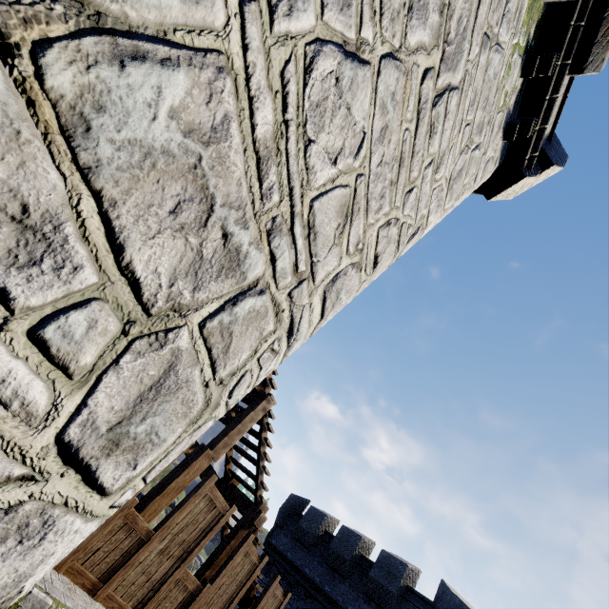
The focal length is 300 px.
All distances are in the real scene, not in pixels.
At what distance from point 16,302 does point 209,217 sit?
2.74ft

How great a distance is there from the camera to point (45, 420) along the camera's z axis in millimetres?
1272

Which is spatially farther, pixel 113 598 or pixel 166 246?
pixel 113 598

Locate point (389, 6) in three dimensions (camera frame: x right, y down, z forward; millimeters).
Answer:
(578, -2024, 2066)

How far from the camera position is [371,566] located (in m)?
14.2

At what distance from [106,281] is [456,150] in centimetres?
451

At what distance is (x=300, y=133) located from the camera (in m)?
1.83

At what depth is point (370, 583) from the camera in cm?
1316

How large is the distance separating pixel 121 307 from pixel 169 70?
0.99 meters

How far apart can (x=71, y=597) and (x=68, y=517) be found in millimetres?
4157

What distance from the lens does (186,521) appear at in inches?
217

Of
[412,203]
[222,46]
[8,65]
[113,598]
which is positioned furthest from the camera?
[113,598]

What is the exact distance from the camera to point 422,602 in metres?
12.2

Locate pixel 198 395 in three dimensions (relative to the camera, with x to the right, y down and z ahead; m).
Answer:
(-0.67, 0.57, 1.92)

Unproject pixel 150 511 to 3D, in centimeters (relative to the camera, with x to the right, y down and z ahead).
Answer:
(-289, 389, 572)

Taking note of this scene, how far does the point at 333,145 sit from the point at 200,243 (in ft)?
3.96

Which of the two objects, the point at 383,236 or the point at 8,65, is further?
the point at 383,236

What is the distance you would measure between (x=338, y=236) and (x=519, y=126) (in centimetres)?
613

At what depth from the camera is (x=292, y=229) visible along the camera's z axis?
2.07 m

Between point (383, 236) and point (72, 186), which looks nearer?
point (72, 186)

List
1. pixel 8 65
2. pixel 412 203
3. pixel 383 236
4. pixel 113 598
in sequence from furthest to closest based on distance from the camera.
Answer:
1. pixel 113 598
2. pixel 412 203
3. pixel 383 236
4. pixel 8 65

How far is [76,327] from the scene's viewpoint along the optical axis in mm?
1245

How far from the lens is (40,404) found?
1.24 metres
